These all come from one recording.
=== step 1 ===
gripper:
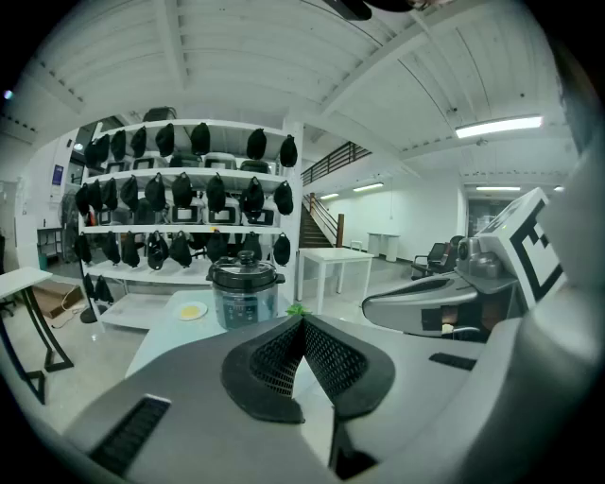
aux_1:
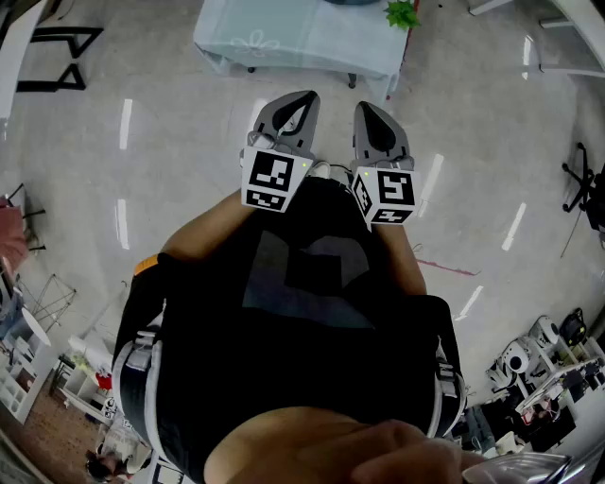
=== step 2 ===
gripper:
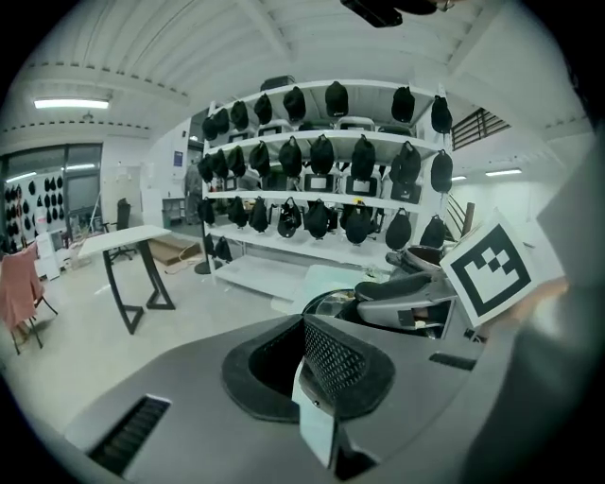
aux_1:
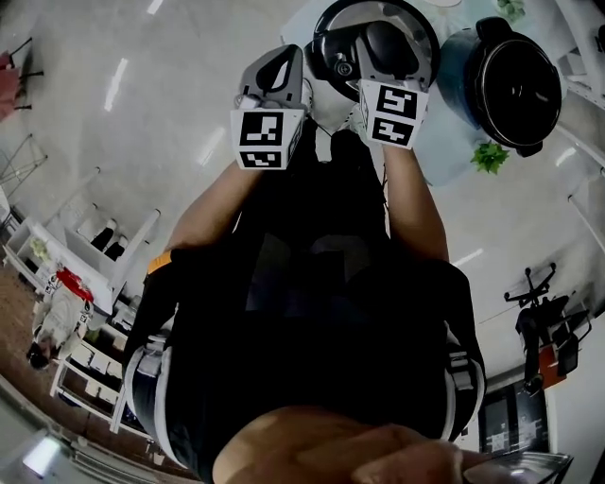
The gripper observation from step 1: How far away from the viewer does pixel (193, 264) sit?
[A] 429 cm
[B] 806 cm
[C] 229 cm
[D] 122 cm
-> D
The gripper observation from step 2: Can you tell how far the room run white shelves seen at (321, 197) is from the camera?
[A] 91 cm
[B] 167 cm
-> A
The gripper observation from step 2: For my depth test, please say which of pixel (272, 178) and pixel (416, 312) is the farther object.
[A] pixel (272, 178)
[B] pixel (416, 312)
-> A
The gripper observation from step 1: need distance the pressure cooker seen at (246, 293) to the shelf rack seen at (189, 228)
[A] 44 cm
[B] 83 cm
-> B
